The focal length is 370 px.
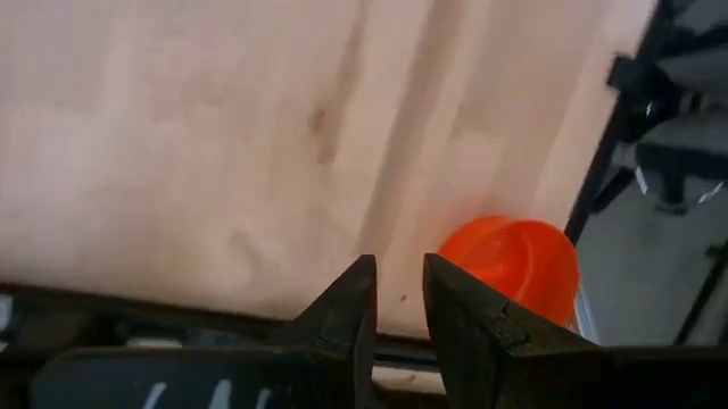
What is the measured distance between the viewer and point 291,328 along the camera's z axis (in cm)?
6.2

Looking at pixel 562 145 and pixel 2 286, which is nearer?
pixel 2 286

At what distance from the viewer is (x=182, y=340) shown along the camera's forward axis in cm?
25.5

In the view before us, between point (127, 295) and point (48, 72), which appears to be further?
point (127, 295)

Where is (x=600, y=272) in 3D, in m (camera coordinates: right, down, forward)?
(0.240, 0.066, 0.376)

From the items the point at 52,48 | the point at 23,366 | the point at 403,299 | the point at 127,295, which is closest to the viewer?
the point at 23,366

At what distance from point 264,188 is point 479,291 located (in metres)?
0.213

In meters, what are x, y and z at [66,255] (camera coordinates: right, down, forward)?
(-0.198, 0.031, 0.240)

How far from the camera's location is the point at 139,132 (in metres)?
0.235

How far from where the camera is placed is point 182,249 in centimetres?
25.9

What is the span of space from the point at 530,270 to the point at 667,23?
0.825 ft

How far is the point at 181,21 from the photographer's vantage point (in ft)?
0.747

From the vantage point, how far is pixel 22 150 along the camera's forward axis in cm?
22.1

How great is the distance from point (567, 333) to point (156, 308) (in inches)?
10.71

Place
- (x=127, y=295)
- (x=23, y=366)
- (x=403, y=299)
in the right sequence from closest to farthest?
(x=23, y=366) → (x=127, y=295) → (x=403, y=299)

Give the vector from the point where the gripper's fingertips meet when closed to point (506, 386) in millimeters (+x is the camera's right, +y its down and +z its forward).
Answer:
(12, 9, -53)

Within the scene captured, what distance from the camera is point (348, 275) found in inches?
3.41

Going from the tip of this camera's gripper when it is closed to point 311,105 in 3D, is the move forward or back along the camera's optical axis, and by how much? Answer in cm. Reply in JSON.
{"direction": "forward", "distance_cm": 15.1}

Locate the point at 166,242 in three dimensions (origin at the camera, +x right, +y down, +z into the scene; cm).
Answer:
(-14.0, 2.4, 25.5)

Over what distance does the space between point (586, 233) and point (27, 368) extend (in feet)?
1.396

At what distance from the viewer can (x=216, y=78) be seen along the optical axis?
0.788 feet

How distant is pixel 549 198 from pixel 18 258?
0.407 m

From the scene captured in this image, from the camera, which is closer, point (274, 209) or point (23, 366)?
point (23, 366)

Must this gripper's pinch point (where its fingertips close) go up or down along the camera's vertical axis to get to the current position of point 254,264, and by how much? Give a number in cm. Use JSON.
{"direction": "down", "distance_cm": 2.3}

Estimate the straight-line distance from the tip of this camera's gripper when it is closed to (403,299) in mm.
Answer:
218

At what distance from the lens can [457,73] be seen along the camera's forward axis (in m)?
0.284

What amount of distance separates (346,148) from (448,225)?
0.111 meters
